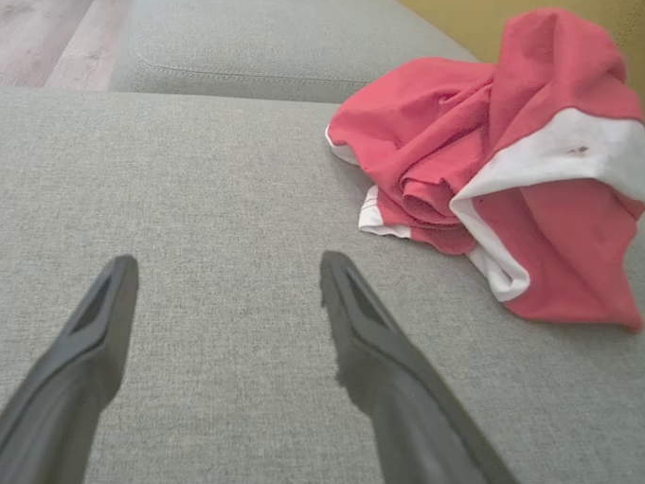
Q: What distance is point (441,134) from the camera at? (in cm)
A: About 27.1 cm
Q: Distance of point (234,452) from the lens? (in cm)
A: About 16.6 cm
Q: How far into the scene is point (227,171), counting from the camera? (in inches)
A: About 11.5 in
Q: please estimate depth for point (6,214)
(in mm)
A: About 220 mm
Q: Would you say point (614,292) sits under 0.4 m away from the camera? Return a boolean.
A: True
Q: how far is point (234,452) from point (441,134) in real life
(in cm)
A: About 19.6 cm
